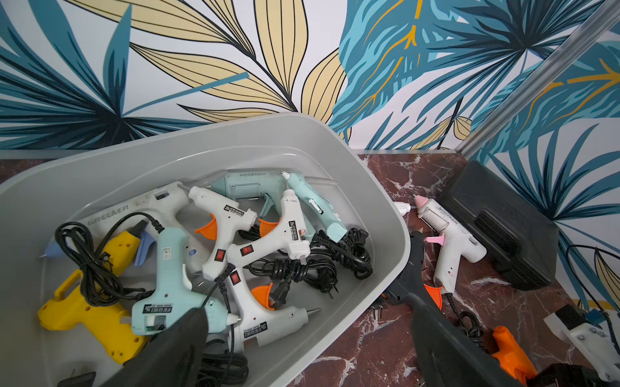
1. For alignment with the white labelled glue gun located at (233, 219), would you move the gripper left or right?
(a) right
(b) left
(b)
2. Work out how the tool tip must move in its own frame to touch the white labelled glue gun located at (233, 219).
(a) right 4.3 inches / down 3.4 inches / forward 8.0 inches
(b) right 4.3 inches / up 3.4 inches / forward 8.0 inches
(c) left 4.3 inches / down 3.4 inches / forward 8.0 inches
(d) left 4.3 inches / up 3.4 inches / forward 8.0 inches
(c)
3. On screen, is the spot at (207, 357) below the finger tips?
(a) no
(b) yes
(b)
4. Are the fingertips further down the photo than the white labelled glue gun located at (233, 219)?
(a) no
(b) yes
(b)
